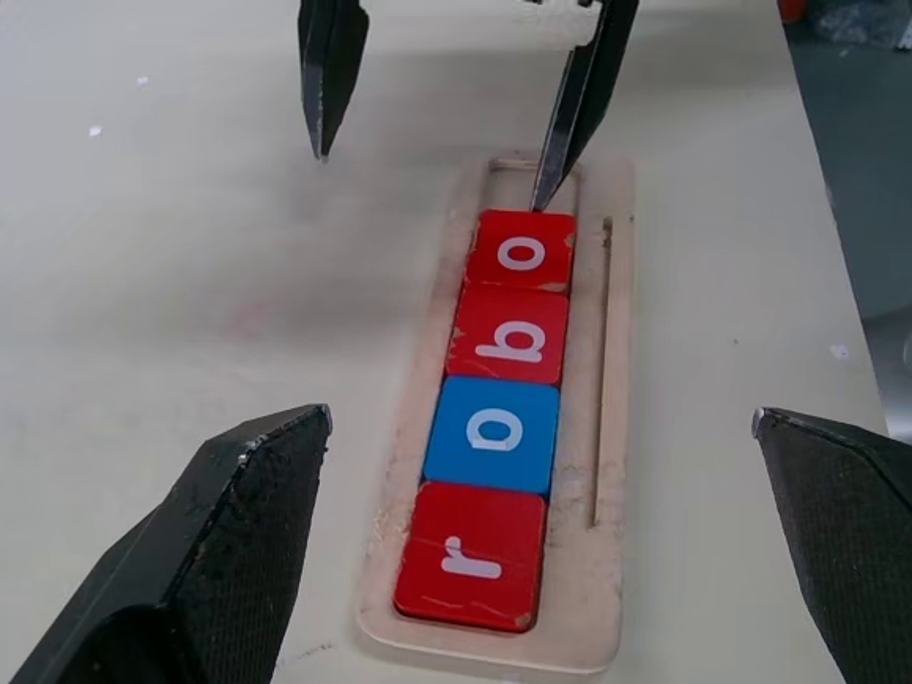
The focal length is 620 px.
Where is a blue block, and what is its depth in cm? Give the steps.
Pixel: (495, 426)
Opposite edges: (434, 425), (554, 441)
Size in pixels = sqrt((554 - 434)^2 + (441 - 425)^2) = 121 px
Physical size: about 3.1 cm
Distance = focal length * physical size / size in pixels = 620 * 3.1 / 121 = 15.9 cm
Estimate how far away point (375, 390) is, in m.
0.180
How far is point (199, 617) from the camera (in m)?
0.061
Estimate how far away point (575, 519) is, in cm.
14.9
